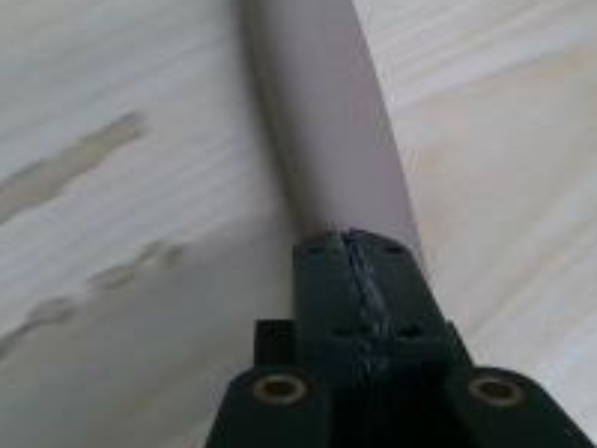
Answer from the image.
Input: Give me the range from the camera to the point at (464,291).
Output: 13.4 cm.
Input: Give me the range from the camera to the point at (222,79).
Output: 13.7 cm.
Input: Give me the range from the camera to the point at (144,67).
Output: 13.5 cm.
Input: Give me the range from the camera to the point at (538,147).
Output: 14.6 cm.
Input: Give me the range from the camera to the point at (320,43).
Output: 11.3 cm.
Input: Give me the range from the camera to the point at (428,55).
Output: 14.7 cm.
